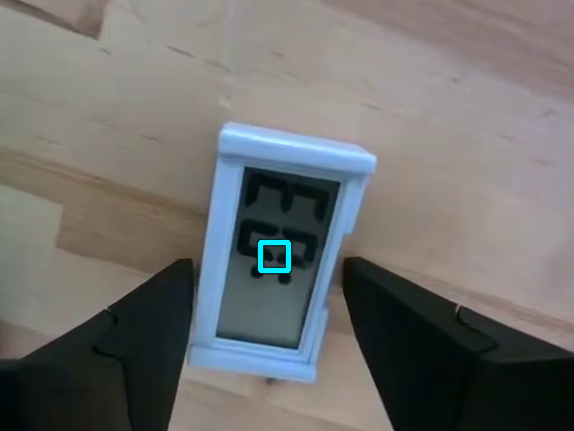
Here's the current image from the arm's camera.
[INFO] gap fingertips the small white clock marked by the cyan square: 0.7 inches
